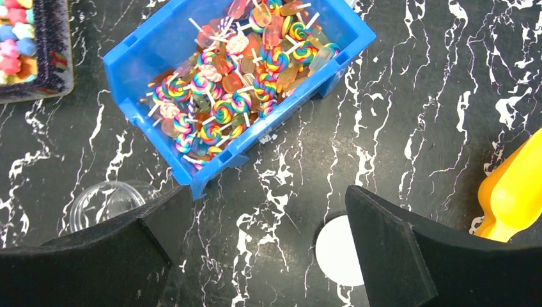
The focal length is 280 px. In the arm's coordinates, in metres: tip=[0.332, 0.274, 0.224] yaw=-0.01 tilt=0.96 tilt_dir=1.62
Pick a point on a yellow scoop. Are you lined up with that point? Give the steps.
Yellow scoop: pixel (511, 188)
Spot straight below the gripper: (282, 184)
Offset right in the picture ≈ 0.252 m
Offset up in the picture ≈ -0.006 m
Picture right, in the arm's axes = (cos(yaw), sin(yaw)) = (cos(-0.01), sin(-0.01)) = (1.000, -0.010)
Picture up, in the arm's axes = (-sin(yaw), cos(yaw)) = (0.010, 1.000)
Move = offset right × picture right + offset up × picture up = 0.252 × (1.000, -0.010) + (-0.006) × (0.010, 1.000) = (0.252, -0.009) m
Goal = tip + move = (0.332, 0.274) + (0.252, -0.009) = (0.584, 0.265) m
Length of the move = √(0.252² + (-0.009)²) = 0.252 m
Lined up (within 0.02 m)? 0.252 ≥ 0.02, so no
